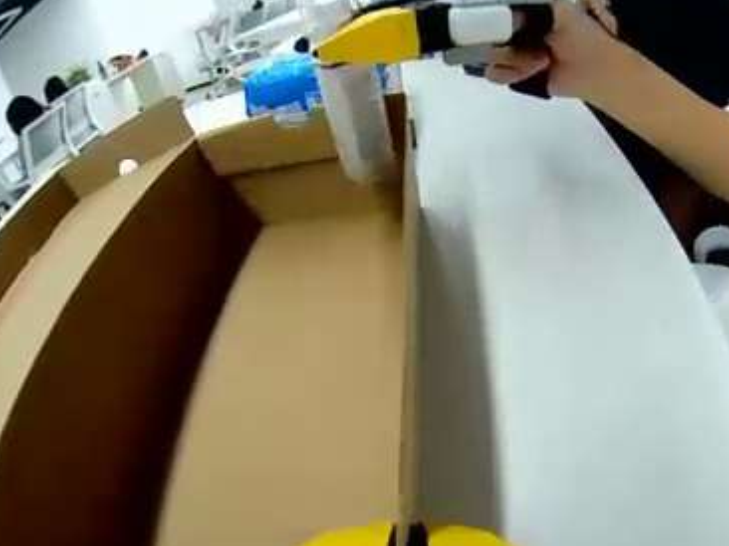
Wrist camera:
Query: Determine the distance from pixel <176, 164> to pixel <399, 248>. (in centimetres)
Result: Roughly 16.1cm in a straight line.
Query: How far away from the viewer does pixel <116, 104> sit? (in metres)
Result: About 3.270m.
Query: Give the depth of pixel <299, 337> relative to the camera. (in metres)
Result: Estimated at 0.232m.
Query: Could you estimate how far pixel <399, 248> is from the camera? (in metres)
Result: 0.272m, roughly.
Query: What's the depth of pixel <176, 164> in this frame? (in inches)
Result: That's 10.1in.
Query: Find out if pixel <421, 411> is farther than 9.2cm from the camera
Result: Yes
